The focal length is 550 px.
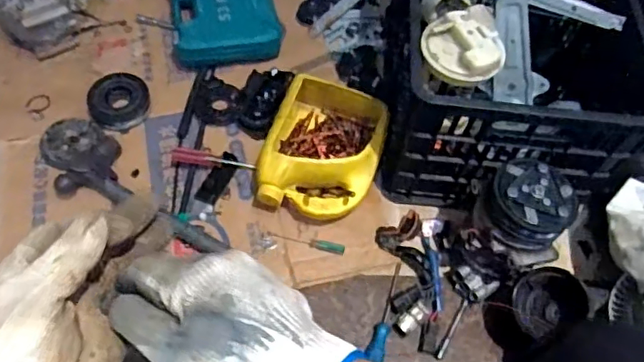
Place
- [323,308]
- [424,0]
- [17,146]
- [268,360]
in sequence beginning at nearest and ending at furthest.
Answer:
[268,360], [323,308], [17,146], [424,0]

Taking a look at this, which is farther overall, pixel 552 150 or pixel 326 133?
pixel 326 133

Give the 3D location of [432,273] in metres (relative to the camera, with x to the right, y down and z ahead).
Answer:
(0.170, 0.141, 0.863)

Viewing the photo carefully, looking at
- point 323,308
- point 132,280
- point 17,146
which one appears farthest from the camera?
point 17,146

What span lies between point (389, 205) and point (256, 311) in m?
0.65

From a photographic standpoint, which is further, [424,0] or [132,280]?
[424,0]

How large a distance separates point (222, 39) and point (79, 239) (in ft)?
2.56

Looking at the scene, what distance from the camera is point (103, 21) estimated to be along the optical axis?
1120 millimetres

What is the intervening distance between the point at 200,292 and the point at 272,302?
1.58 inches

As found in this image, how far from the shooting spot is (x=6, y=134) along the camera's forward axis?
3.112 feet

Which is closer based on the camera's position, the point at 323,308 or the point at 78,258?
the point at 78,258

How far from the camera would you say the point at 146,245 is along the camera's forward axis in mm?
381

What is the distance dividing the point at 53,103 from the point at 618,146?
36.50 inches

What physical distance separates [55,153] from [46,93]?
152 millimetres

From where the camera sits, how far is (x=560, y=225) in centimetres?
72.4

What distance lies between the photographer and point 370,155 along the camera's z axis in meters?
0.86

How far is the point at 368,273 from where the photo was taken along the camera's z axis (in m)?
0.87

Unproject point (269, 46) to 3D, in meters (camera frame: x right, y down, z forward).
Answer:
(-0.100, -0.259, 1.045)

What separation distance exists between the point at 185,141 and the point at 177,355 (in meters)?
0.71

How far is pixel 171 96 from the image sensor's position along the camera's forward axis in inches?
40.52

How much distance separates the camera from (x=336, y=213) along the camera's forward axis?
0.85 meters

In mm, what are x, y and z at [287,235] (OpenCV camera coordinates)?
(-55, 87, 885)

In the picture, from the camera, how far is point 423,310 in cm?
83.4
